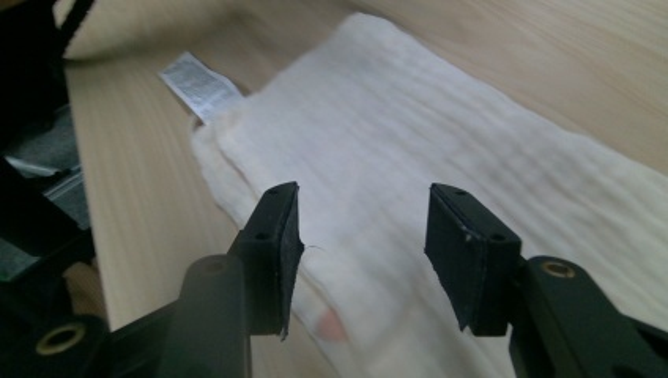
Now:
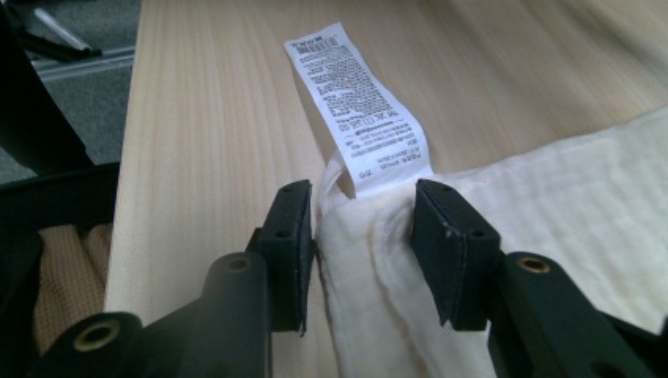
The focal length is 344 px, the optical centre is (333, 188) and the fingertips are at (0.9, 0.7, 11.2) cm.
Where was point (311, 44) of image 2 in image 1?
[174, 69]
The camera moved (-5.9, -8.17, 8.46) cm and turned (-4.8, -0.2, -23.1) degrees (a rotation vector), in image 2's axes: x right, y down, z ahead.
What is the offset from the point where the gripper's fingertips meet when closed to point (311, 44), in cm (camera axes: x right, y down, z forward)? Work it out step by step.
In image 1: (174, 69)
Lens distortion: small
Corrected for the turn = (174, 69) rotated by (4.8, 0.2, 23.1) degrees = (237, -19)
Shift in x = 237 - 311 = -74 px
Pixels from centre = 237 - 333 = -96 px
Depth = (focal length * move right - pixels from centre * move ahead) / shift = (344 * (-5.9) - (-96) * 8.46) / (-74) = (-2029.6 - (-812.16)) / (-74) = -1217.44 / (-74) = 16.5 cm
Right of the camera = (x - centre x) * depth / focal length = (311 - 333) * 16.5 / 344 = -1.1 cm
Down from the camera = (y - centre y) * depth / focal length = (44 - 188) * 16.5 / 344 = -6.9 cm
From the fingertips = (right, down, depth) - fingertips = (-1.1, -6.9, 16.5) - (0.9, 0.7, 11.2) = (-2.0, -7.6, 5.3) cm
Between the fingers? no
